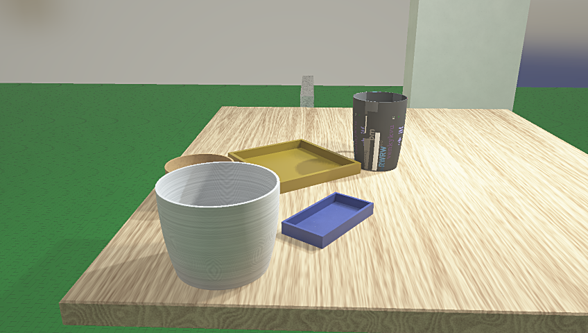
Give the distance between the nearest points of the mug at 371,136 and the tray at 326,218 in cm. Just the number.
14.8

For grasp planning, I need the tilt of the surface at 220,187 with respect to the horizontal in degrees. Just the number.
86

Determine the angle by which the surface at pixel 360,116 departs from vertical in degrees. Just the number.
2

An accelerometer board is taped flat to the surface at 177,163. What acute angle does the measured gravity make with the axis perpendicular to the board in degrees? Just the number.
86

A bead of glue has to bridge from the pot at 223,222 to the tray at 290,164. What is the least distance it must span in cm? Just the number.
14.7

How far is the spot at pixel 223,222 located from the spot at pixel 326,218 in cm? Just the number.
21.8

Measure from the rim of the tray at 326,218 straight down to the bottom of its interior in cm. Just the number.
1.3

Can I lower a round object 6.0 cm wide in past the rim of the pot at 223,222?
Yes.

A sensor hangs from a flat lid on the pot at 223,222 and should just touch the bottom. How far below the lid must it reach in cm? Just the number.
9.7

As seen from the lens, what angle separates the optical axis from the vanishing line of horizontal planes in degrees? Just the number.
20

